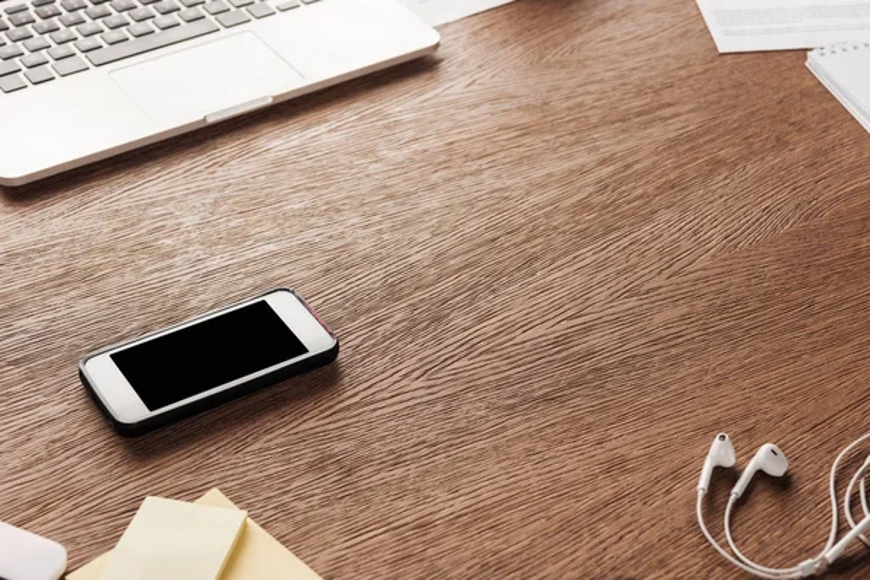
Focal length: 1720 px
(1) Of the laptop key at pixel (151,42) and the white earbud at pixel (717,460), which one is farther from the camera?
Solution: The laptop key.
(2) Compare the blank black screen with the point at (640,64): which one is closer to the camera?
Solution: The blank black screen.
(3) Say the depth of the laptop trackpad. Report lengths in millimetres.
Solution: 1057 millimetres.
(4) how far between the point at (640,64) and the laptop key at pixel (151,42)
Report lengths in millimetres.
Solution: 314 millimetres.
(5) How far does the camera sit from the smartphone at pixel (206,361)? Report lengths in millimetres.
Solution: 852 millimetres.
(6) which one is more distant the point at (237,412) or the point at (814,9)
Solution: The point at (814,9).
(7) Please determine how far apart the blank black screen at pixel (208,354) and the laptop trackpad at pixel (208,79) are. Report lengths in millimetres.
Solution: 260 millimetres.
